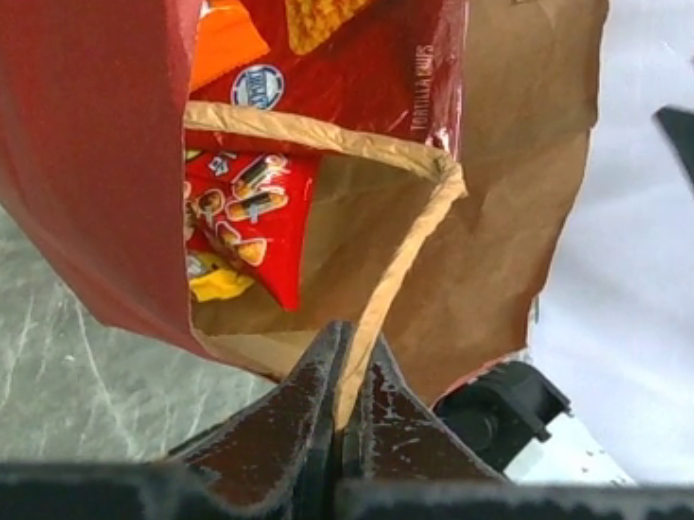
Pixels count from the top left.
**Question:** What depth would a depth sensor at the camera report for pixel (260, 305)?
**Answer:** 33.4 cm

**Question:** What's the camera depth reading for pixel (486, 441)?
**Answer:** 57.2 cm

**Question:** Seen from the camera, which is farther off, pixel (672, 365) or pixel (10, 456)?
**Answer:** pixel (672, 365)

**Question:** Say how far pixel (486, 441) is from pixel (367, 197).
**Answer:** 30.9 cm

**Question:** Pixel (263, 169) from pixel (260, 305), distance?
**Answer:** 6.1 cm

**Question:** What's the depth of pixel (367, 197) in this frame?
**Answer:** 33.2 cm

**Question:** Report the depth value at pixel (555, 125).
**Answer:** 32.1 cm

